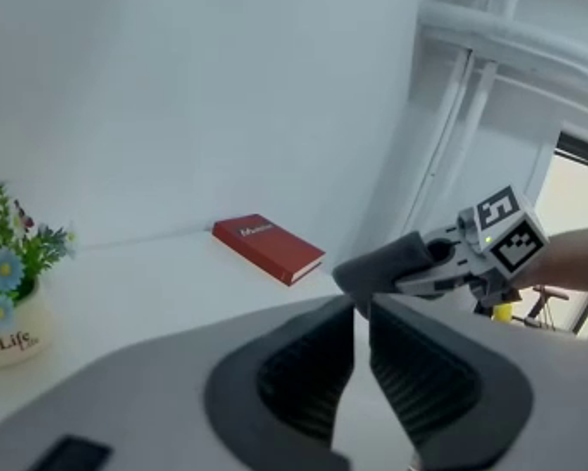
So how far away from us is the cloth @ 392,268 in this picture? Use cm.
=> Approx. 32.2 cm.
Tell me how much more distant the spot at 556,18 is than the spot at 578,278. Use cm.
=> Approx. 54.2 cm.
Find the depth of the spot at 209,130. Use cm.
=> Approx. 55.2 cm.
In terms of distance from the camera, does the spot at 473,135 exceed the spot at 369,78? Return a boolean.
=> True
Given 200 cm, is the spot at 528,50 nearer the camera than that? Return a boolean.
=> True
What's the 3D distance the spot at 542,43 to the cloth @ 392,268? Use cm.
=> Approx. 157.4 cm.
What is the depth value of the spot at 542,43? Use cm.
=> Approx. 71.6 cm.
